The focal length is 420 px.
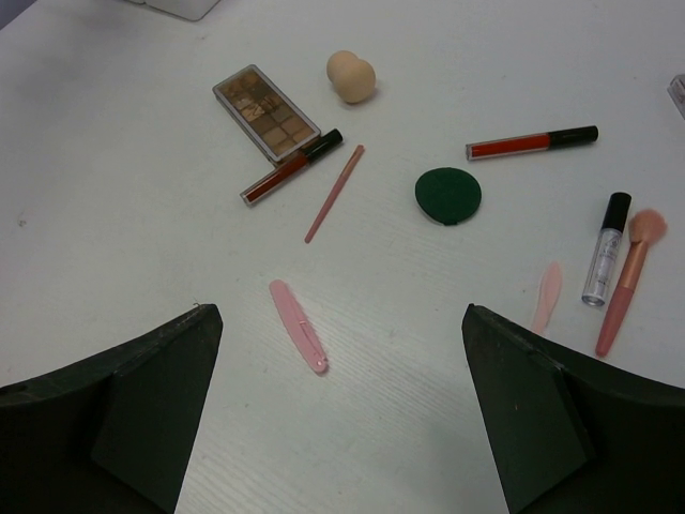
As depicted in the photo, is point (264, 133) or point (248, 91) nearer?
point (264, 133)

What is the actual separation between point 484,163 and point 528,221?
0.062m

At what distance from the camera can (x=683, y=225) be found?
300 millimetres

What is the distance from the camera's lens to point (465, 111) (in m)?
0.375

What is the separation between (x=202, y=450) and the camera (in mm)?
280

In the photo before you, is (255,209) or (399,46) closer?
(255,209)

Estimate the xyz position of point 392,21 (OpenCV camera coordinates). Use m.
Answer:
(0.057, -0.247, 0.442)

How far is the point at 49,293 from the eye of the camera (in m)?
0.353

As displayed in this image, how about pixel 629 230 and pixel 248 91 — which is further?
pixel 248 91

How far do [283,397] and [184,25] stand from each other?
17.57 inches

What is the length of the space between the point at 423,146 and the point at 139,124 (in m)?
0.287

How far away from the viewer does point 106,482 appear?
0.080m

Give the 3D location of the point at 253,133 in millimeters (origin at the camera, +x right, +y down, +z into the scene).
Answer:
(-79, -113, 389)

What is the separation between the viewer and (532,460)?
0.093 m

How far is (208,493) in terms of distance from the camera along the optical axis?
268 mm

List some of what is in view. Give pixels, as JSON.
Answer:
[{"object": "clear tube", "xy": [606, 241]}]

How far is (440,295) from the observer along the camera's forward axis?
30.4 cm

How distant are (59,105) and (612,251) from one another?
21.79 inches
